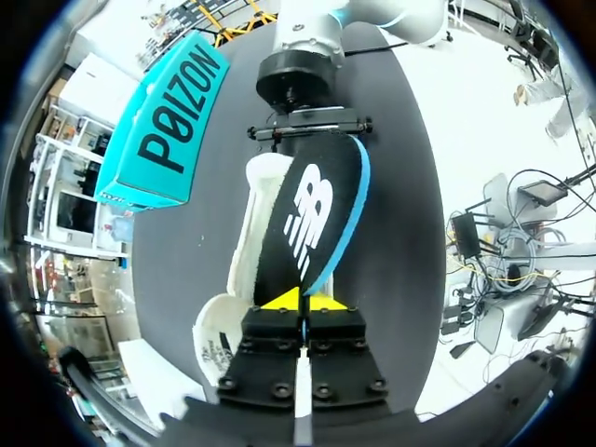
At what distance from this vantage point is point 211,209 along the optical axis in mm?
302

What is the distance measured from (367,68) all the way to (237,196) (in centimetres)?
31.1

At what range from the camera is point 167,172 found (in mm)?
277

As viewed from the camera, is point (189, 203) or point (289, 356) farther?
point (189, 203)

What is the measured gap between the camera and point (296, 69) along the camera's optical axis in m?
0.133

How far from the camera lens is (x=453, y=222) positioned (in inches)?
27.16

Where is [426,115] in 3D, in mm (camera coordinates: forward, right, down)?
(895, 756, -636)

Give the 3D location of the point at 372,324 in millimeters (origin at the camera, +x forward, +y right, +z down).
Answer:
(195, 82, 122)

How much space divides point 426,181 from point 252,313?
227mm

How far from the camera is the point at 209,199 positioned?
308 millimetres

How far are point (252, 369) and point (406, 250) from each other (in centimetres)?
19.7

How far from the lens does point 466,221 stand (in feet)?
2.143

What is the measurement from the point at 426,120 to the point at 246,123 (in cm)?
110.9

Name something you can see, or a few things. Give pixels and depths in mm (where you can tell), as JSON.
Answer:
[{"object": "insole", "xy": [312, 209]}, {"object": "shoe", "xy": [250, 244], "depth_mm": 169}]

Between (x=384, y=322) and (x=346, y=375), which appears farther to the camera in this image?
(x=384, y=322)

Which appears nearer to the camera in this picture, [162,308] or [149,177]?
[149,177]

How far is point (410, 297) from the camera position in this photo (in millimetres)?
185

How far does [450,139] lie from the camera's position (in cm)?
82.5
